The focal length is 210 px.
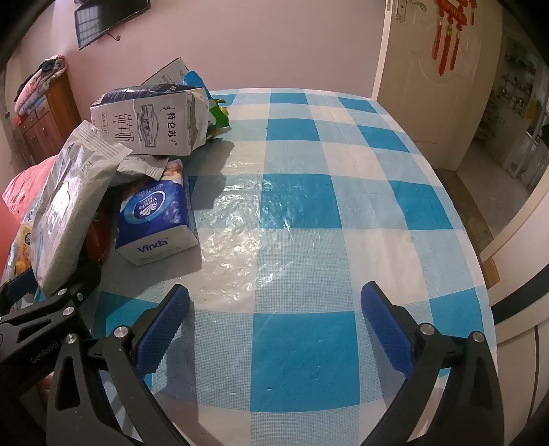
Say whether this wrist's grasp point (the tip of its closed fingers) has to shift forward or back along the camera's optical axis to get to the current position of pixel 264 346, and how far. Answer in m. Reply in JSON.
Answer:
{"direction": "back", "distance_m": 0.032}

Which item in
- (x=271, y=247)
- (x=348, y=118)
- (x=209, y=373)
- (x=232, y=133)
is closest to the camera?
(x=209, y=373)

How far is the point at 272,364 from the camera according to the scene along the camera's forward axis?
0.299ft

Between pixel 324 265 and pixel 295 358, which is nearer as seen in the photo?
pixel 295 358

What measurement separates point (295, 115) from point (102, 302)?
28.4 centimetres

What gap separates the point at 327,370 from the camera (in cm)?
8.9

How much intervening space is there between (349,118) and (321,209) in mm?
179

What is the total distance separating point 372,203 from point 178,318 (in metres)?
0.156

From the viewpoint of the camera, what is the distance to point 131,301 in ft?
0.349

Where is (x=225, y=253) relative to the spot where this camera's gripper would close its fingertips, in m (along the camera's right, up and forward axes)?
(-0.033, 0.020, 0.000)

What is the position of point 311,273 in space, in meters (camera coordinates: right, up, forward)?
(0.021, -0.028, 0.122)

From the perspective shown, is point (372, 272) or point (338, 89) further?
point (338, 89)

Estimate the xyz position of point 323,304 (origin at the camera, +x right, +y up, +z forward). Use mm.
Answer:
(26, -43, 111)

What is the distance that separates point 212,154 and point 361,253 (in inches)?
6.27

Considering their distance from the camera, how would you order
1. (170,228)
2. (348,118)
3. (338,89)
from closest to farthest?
1. (170,228)
2. (348,118)
3. (338,89)

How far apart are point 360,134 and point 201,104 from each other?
0.180 meters

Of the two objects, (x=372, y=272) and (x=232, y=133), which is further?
(x=232, y=133)

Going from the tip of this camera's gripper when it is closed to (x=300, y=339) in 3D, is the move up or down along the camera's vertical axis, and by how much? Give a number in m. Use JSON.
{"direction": "down", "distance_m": 0.022}

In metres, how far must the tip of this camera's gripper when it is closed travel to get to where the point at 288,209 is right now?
0.055

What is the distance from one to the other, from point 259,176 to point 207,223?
59mm

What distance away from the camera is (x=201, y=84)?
5.80 inches

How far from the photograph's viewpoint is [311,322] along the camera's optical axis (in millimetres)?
105

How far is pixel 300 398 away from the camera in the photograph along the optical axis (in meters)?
0.080

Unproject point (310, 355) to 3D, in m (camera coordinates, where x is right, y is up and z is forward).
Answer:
(0.018, -0.067, 0.094)

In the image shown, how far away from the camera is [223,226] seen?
14.1cm

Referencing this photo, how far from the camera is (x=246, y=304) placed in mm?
111

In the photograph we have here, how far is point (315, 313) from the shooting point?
0.108 m
